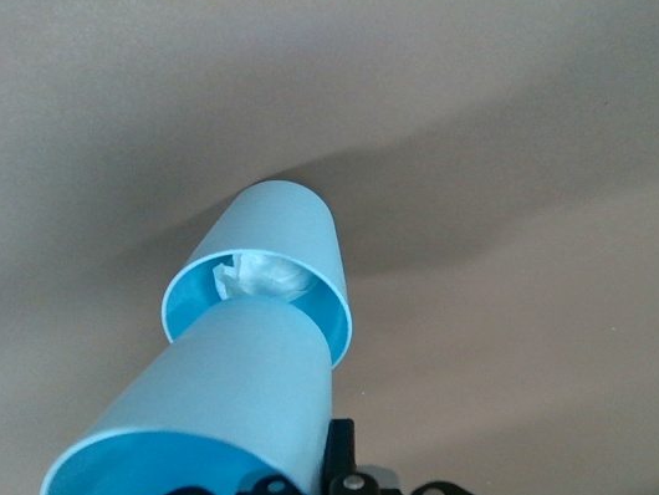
Query: Work out how far the point at x=14, y=182 is from the camera's viewpoint. Roughly is fine.
Result: Close to 26 cm.
Query: Which is further off, the point at x=423, y=86 or the point at x=54, y=398?
Result: The point at x=54, y=398 is the more distant one.
Query: Could you work out the distance between the point at x=54, y=398 and the point at x=443, y=66? Roughly is fine.
Result: Best guess: 34 cm.
Query: When you look at this picture and think about how far things are from the camera, which would you say is nearer, the point at x=611, y=423 or the point at x=618, y=317?
Result: The point at x=618, y=317, by the look of it.
Query: Distance of the point at x=614, y=97 from the lens? Roughly is fine.
Result: Around 22 cm.
Query: Find the depth of the point at x=443, y=66. Roughly is fine.
Result: 22 cm or so.
